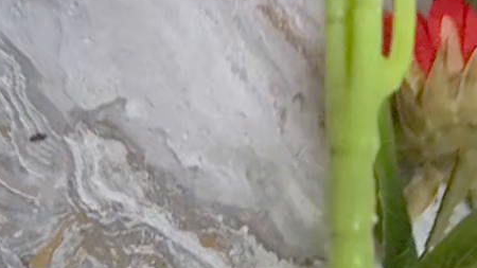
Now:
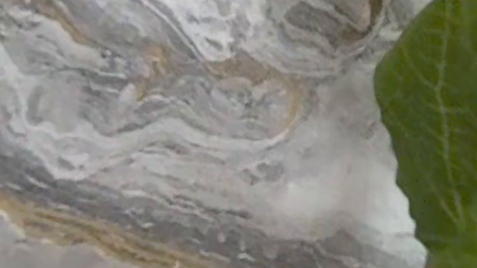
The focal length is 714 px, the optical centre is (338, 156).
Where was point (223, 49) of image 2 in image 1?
out of view
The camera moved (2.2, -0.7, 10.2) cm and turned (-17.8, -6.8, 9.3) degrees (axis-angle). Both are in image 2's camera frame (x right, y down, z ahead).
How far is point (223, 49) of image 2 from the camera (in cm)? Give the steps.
Match in image 1: out of view, so can't triangulate
Depth by eye ≈ 12.8 cm
